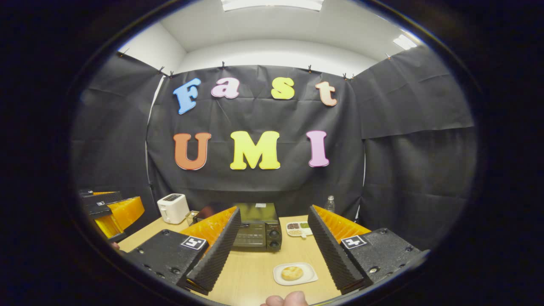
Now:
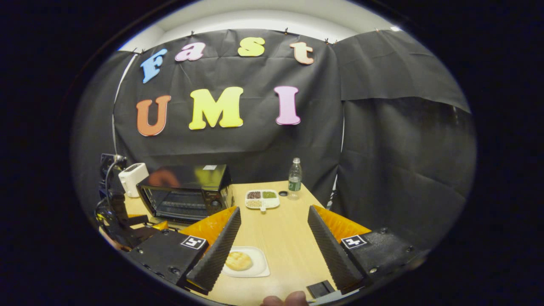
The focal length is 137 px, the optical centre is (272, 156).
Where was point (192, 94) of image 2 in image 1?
[232, 135]
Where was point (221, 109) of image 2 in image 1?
[260, 152]
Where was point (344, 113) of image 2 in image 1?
[365, 150]
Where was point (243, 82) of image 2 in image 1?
[278, 126]
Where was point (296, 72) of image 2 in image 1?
[323, 115]
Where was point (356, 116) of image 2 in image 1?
[375, 152]
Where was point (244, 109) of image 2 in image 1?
[281, 152]
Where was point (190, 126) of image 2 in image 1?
[231, 166]
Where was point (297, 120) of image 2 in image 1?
[326, 162]
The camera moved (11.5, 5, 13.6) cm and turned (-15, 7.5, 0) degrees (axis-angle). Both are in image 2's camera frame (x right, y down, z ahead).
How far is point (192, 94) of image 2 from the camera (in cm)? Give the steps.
In image 1: (232, 135)
Lens distortion: too large to triangulate
Depth ≈ 67.6 cm
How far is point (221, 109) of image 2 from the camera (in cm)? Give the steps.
In image 1: (260, 152)
Lens distortion: too large to triangulate
Depth ≈ 76.1 cm
